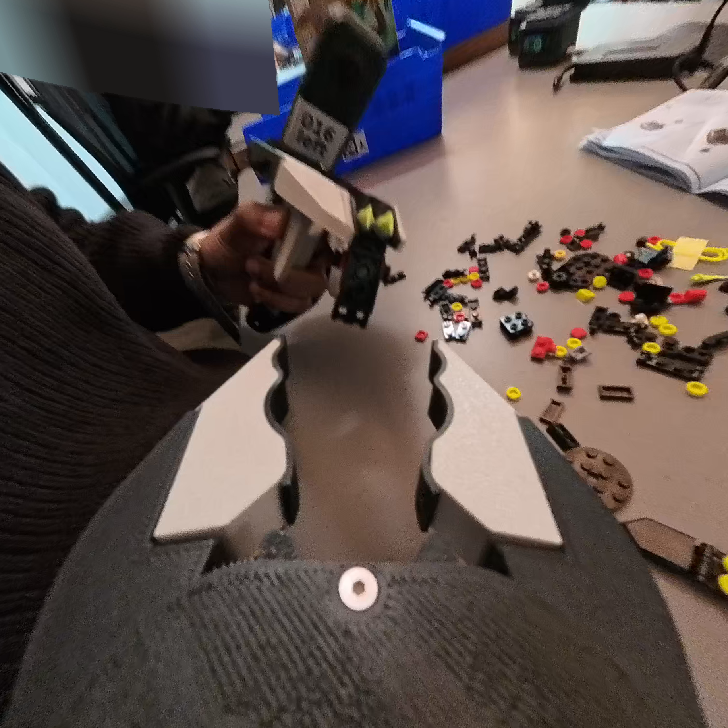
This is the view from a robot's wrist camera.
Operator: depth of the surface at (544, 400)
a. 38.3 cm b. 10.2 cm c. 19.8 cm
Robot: c
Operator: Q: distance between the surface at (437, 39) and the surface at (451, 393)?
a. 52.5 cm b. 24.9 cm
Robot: a
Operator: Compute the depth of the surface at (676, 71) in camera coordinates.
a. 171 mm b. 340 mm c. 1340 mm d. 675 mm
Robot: b
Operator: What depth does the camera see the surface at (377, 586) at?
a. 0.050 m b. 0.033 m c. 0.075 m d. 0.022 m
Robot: a
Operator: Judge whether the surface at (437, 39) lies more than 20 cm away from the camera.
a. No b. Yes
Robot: b
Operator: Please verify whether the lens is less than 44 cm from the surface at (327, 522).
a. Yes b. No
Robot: a
